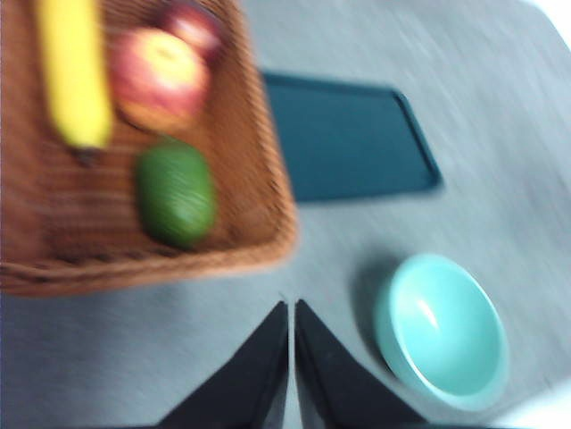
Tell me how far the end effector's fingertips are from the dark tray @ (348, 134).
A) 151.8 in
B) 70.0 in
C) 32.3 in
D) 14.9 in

D

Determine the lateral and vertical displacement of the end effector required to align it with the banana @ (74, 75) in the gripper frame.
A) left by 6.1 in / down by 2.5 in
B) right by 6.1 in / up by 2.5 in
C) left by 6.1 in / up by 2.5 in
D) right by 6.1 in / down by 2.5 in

C

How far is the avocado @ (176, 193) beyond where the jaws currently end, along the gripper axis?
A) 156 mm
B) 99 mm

A

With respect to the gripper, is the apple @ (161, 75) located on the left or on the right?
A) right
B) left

B

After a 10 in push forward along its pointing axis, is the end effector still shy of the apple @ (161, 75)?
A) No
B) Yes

A

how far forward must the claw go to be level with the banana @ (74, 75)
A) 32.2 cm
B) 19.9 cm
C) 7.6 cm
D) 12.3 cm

B

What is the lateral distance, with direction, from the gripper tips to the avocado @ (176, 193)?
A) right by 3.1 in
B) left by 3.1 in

B

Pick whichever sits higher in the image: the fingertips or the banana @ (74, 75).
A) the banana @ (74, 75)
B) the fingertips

A

